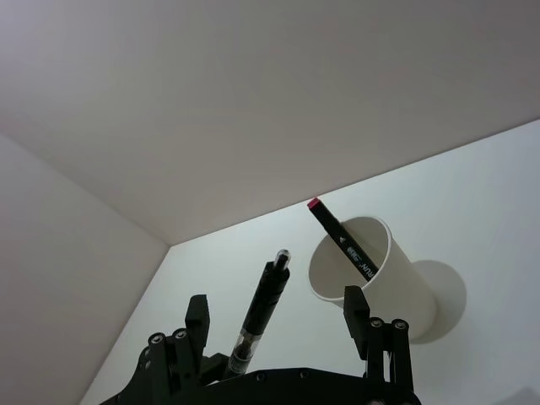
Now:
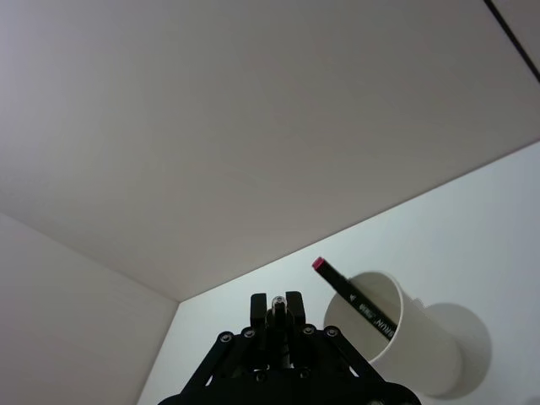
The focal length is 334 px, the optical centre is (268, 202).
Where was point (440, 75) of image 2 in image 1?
[469, 69]
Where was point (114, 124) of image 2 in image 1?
[138, 36]
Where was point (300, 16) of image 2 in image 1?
out of view
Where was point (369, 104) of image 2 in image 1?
[394, 81]
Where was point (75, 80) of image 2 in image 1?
out of view
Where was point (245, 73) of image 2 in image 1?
[284, 17]
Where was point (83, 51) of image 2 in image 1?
out of view
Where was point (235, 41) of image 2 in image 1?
out of view
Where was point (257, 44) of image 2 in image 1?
out of view
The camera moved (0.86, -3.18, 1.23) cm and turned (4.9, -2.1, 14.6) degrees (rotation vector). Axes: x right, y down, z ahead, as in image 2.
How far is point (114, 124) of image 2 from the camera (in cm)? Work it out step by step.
Match in image 1: (138, 36)
Lens distortion: small
Without the rotation = (138, 36) rotated by (-4.9, 2.1, -14.6) degrees = (124, 106)
Parallax in y = 106 - 124 = -18 px
Pixels from centre = 106 - 202 = -96 px
Depth = (focal length * move down - pixels from centre * move ahead) / parallax = (334 * (-3.18) - (-96) * 1.23) / (-18) = (-1062.12 - (-118.08)) / (-18) = -944.04 / (-18) = 52.4 cm
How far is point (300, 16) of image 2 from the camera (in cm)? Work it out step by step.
Match in image 1: out of view, so can't triangulate
Depth ~ 34.9 cm
